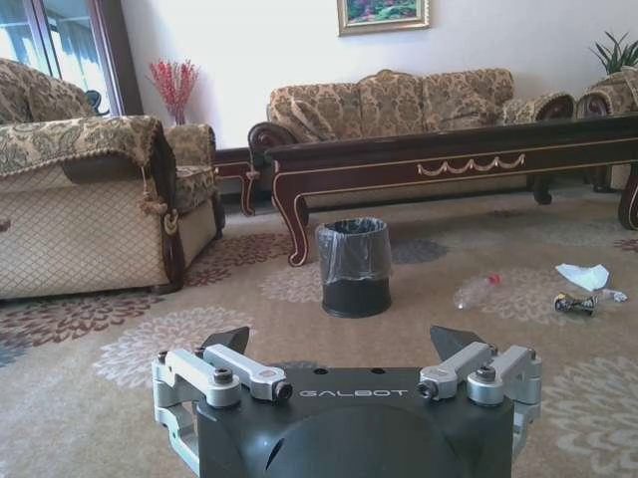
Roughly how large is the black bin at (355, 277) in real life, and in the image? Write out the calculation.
Real size: about 32.3 cm
Edges: (350, 220), (360, 317)
Size in pixels = sqrt((360 - 350)^2 + (317 - 220)^2) = 98 px
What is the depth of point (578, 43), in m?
3.431
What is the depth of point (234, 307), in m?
1.356
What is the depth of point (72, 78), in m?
3.017
